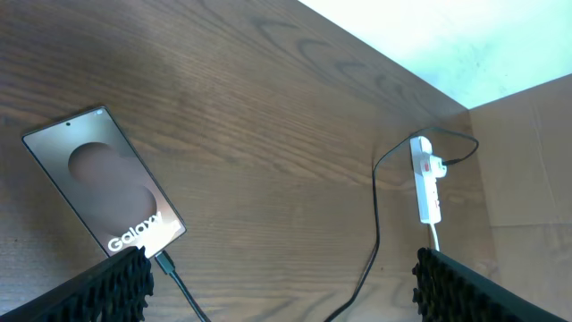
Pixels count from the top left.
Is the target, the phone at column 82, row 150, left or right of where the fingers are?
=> Left.
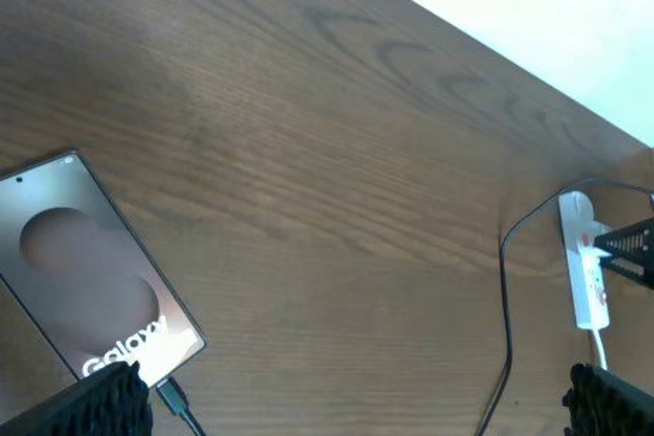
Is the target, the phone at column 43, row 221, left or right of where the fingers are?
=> Left.
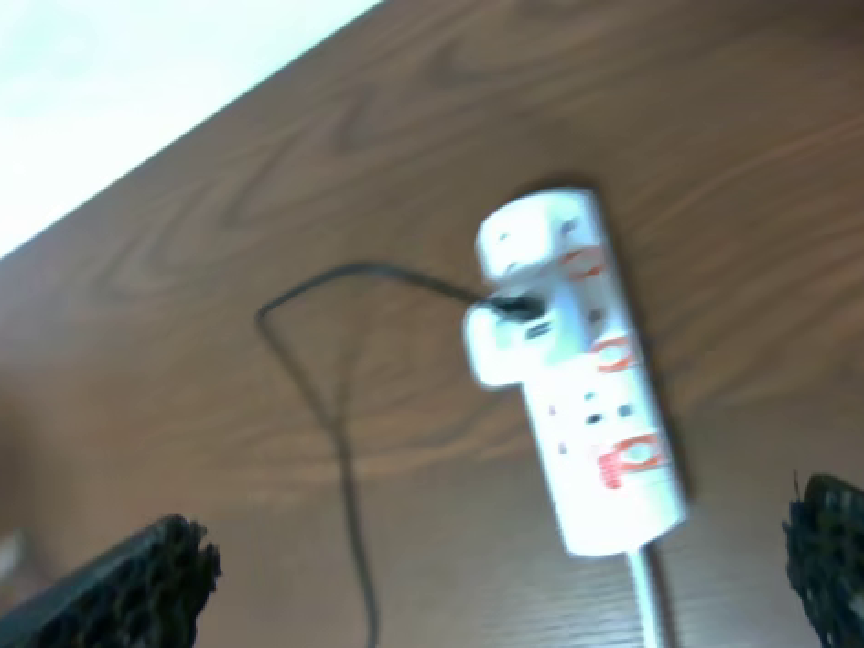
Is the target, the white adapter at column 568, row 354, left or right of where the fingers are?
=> Right.
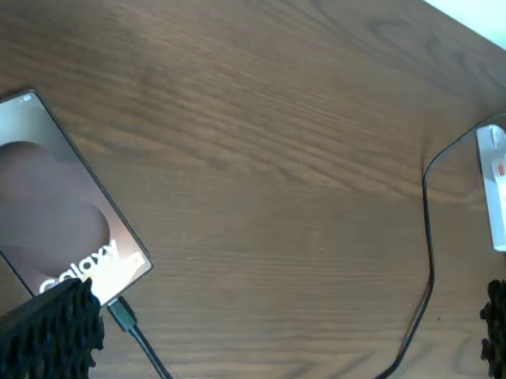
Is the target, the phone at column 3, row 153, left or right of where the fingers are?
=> Left.
